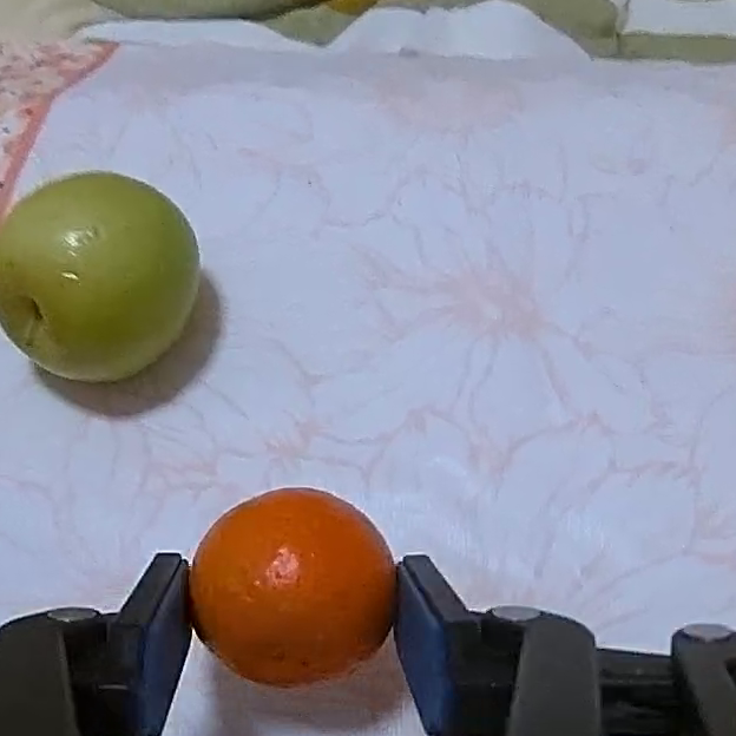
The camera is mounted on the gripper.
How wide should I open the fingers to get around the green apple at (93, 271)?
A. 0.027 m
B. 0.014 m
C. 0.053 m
C
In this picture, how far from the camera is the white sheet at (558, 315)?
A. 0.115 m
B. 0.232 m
B
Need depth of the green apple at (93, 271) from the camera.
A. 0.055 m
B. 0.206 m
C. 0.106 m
B
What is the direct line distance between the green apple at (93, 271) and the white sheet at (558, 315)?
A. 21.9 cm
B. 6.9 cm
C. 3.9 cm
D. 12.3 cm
D
